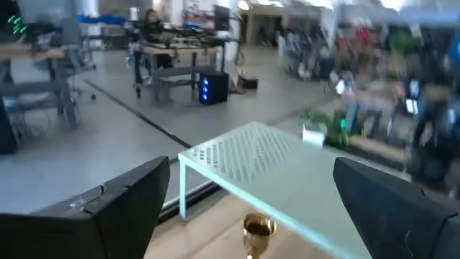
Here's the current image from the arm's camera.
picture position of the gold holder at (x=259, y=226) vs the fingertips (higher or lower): Lower.
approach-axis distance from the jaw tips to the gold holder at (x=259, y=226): 10.0 centimeters.
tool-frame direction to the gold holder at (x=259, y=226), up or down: Down.
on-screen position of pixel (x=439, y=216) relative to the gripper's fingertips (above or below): Below.
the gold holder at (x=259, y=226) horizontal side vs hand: Right.
